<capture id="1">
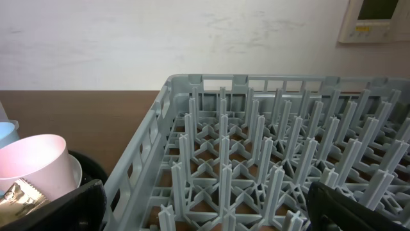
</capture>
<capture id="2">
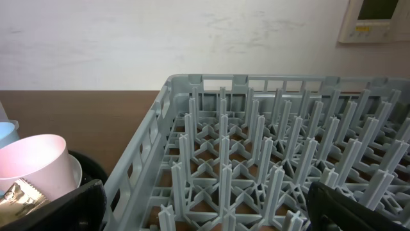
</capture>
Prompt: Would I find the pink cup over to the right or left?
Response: left

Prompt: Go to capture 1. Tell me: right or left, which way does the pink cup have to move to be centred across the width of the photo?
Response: right

